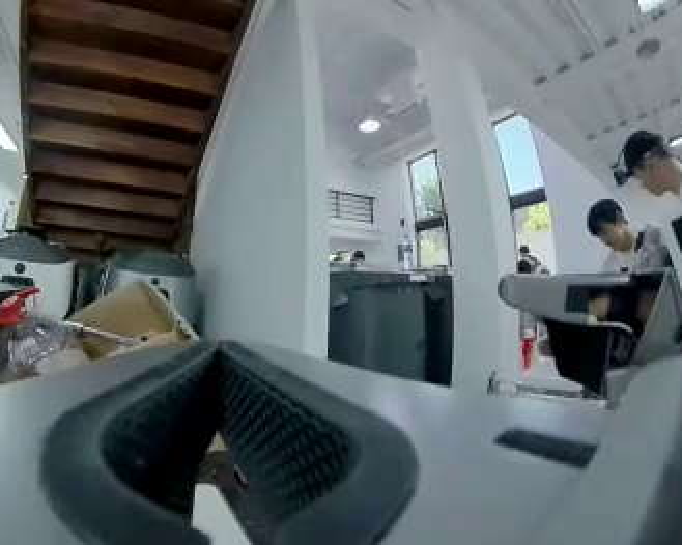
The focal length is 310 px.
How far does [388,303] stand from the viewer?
1359mm

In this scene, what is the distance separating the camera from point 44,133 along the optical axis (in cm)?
120.1

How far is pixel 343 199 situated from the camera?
20.846 feet

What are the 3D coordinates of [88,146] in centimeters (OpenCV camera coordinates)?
(-154.3, -75.5, 139.8)

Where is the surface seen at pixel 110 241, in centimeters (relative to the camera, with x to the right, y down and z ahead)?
(-179.4, -17.6, 203.1)

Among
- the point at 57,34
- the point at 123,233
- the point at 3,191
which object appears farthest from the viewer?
the point at 3,191

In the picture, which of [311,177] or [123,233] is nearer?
[311,177]

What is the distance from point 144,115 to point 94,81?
0.374 meters

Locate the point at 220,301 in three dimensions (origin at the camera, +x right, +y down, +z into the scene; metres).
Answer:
(-0.663, 0.186, 1.719)

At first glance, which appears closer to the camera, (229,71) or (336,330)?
(336,330)

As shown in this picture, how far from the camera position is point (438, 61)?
1.583 m

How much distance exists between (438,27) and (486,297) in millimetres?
1449

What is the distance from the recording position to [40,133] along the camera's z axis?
46.59 inches

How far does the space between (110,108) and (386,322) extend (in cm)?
187.2

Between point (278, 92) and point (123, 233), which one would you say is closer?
point (278, 92)

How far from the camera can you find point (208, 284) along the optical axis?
6.427 feet

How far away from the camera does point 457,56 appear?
1.540m

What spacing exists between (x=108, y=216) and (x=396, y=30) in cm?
245.3

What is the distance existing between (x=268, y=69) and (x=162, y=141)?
92.0cm

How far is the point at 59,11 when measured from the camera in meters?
0.746

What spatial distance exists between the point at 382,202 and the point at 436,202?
1.246m

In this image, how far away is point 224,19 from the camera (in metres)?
1.261

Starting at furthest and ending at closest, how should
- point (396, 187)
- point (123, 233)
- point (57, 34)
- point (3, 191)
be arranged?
point (396, 187)
point (3, 191)
point (123, 233)
point (57, 34)
